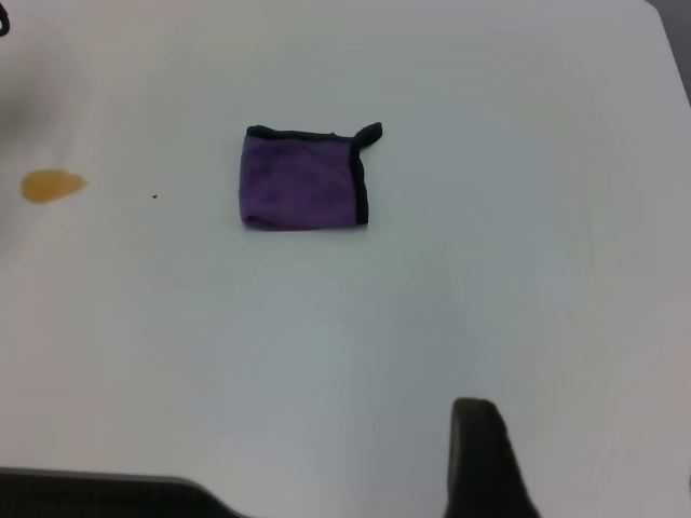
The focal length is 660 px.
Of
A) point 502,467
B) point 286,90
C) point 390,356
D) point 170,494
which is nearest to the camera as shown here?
point 502,467

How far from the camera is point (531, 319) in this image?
0.534 m

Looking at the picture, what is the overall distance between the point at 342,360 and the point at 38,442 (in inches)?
8.87

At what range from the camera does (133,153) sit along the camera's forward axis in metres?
0.616

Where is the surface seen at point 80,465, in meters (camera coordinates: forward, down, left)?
(0.462, 0.140, 0.180)

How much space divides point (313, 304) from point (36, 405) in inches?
8.59

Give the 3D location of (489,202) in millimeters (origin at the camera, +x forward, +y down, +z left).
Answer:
(598, -57, -136)

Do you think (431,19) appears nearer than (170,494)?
No

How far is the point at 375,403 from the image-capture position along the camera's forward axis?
0.492m

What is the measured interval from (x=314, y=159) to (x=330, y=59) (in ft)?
0.490

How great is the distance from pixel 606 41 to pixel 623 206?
0.753ft

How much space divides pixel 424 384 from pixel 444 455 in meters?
0.055

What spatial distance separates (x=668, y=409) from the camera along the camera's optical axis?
497 mm

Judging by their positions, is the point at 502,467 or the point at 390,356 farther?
the point at 390,356

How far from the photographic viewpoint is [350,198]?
0.577 metres

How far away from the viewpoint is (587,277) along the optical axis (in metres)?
0.558

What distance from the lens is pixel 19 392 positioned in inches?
19.24

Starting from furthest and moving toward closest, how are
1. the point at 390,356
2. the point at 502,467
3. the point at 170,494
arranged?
1. the point at 390,356
2. the point at 170,494
3. the point at 502,467

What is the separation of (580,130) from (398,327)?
290mm

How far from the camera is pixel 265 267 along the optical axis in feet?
1.818

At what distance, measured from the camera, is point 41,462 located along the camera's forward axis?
0.462m

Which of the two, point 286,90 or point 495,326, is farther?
point 286,90

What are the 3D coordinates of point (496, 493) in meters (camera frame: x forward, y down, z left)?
(0.092, 0.032, -0.022)
